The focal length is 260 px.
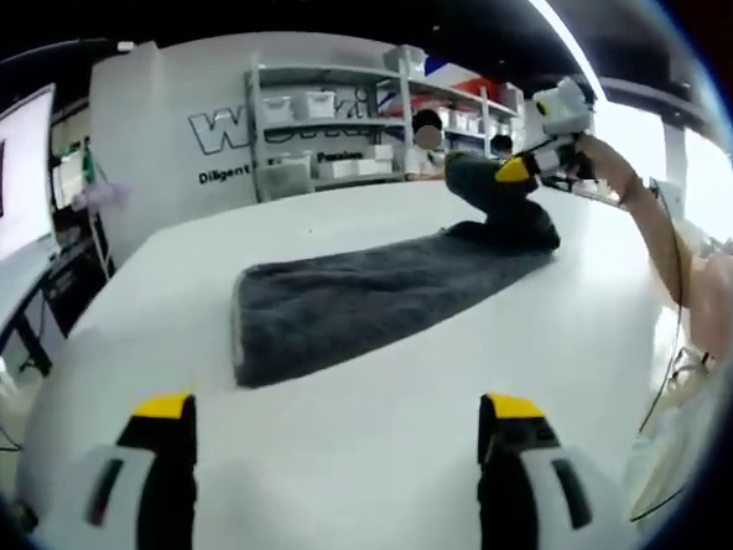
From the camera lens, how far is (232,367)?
0.186 meters

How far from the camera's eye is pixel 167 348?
0.199 meters

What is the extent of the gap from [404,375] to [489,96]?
570.7cm

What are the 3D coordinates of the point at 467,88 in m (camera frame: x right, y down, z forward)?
(1.875, -3.322, 3.504)

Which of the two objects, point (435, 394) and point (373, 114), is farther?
point (373, 114)

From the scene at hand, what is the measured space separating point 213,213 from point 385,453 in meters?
2.657

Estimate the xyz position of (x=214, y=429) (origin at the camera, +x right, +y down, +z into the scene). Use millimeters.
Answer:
(-101, 105, 130)

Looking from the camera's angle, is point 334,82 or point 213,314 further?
point 334,82

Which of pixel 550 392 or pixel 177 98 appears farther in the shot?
pixel 177 98

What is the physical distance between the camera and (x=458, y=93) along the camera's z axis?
2645 mm

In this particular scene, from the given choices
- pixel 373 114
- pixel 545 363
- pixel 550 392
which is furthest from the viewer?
pixel 373 114

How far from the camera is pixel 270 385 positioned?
0.172 m

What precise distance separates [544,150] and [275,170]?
4.848 ft

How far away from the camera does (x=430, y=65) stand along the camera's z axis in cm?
299.4

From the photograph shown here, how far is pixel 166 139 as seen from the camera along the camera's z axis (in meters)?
1.631

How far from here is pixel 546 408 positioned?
13.2 centimetres

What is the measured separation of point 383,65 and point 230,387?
3.704 meters

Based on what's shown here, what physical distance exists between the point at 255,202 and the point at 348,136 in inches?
51.04

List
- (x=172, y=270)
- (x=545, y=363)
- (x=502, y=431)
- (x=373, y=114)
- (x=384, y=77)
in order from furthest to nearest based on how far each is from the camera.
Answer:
1. (x=373, y=114)
2. (x=384, y=77)
3. (x=172, y=270)
4. (x=545, y=363)
5. (x=502, y=431)

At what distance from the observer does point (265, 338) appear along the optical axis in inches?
7.37

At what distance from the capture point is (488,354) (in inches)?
7.49

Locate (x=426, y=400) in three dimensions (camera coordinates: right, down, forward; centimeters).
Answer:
(4.2, 8.4, 15.7)

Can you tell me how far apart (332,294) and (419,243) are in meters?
0.184
